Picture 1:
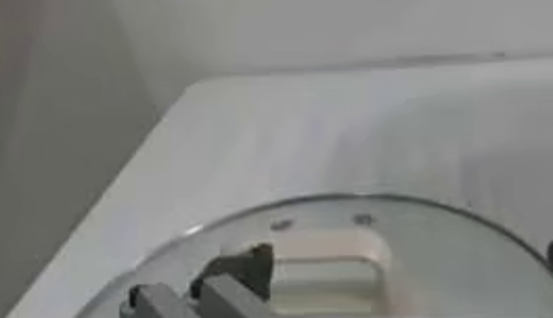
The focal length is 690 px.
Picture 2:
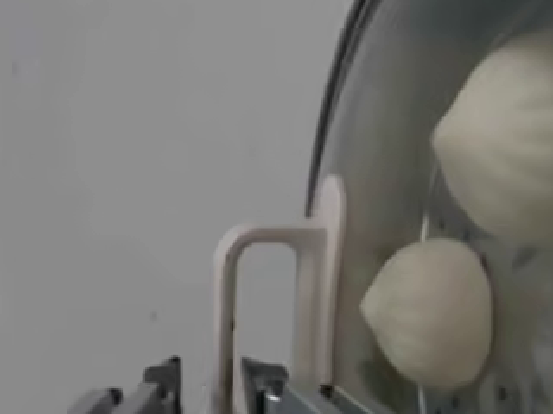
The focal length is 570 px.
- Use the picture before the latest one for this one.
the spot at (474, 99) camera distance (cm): 60
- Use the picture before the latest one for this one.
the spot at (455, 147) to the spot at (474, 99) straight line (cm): 9
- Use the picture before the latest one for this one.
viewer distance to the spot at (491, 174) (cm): 49
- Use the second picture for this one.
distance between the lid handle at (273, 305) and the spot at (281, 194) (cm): 11
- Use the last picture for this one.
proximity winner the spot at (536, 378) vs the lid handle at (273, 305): spot at (536, 378)
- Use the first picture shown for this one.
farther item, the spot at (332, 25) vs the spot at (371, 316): spot at (332, 25)
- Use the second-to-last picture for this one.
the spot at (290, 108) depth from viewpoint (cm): 64
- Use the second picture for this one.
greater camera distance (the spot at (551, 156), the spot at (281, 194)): spot at (281, 194)
